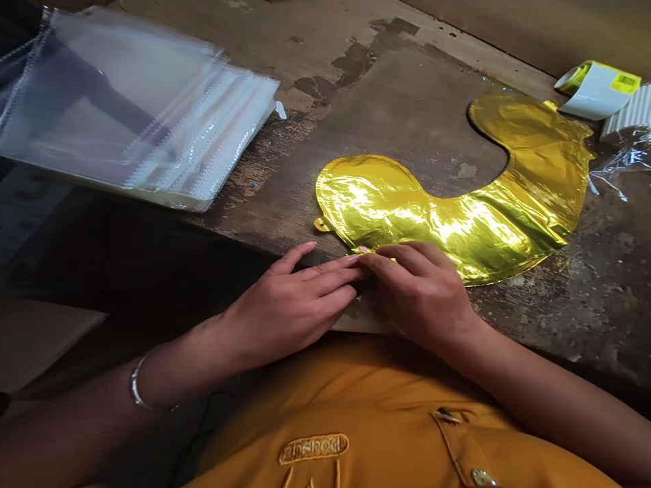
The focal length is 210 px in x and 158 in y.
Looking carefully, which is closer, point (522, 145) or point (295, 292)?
point (295, 292)

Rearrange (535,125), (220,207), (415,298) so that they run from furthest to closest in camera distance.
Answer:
(535,125)
(220,207)
(415,298)

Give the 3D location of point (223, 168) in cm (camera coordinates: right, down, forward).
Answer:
(-9.2, -9.1, 21.0)

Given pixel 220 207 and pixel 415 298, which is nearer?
pixel 415 298

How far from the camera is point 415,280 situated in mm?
157

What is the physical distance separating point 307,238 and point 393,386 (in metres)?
0.203

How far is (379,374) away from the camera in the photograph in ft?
0.658

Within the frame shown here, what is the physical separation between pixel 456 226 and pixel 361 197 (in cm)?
12.3

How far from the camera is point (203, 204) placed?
8.78 inches

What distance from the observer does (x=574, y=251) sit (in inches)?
9.94

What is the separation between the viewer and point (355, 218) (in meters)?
0.233

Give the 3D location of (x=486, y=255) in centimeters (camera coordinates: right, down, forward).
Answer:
(19.0, 1.7, 23.3)

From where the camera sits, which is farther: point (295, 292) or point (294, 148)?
point (294, 148)

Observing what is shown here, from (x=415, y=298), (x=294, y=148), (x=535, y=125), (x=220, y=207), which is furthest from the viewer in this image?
(x=535, y=125)

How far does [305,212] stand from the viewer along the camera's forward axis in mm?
238

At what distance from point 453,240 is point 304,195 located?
185 millimetres

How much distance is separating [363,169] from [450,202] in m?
0.119

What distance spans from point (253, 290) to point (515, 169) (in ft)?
1.264

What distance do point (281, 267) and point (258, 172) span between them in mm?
146

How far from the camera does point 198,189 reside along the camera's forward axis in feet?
0.658

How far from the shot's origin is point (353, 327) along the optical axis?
23.1cm

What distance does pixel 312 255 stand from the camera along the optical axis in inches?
8.89

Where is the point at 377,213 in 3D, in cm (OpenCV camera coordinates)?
(5.9, -4.6, 23.7)
